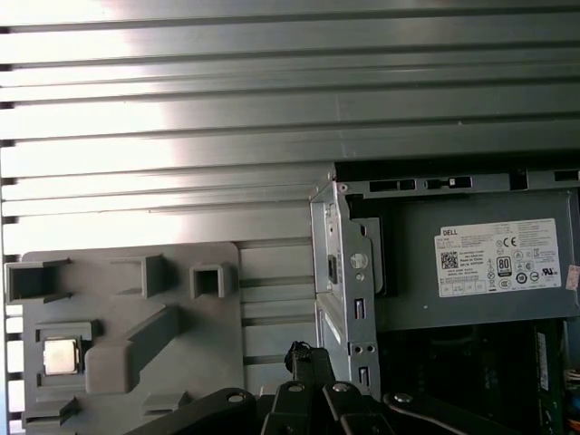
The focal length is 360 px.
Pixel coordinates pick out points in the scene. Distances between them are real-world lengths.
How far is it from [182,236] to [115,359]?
0.542 feet

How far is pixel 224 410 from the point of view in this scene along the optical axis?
0.096m

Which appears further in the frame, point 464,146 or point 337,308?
point 464,146

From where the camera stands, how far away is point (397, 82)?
1.258ft

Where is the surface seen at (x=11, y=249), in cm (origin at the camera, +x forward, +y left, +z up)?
(36.6, 28.8, -2.9)

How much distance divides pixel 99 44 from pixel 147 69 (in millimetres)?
58

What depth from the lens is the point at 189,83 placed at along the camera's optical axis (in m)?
0.377

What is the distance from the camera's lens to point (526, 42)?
1.277 feet

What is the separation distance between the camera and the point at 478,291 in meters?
0.219

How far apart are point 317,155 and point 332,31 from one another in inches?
5.36

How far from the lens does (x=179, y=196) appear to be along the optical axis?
37.3cm

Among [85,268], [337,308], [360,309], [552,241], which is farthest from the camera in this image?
[85,268]

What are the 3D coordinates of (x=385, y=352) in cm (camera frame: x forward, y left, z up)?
(35.6, -9.5, -13.0)

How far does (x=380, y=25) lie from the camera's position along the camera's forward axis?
1.262ft

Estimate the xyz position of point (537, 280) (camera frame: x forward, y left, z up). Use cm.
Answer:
(22.0, -15.4, -3.6)

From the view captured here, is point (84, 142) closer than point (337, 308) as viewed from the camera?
No

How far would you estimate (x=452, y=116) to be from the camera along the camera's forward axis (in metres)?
0.384

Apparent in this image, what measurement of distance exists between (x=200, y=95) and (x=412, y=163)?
256 millimetres

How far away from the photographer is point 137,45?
0.376 metres

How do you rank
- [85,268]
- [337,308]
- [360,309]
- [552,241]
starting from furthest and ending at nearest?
[85,268], [337,308], [552,241], [360,309]

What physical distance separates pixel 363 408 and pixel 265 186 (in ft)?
0.968

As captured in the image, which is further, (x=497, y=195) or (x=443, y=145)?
(x=443, y=145)

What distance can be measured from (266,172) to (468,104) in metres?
0.230
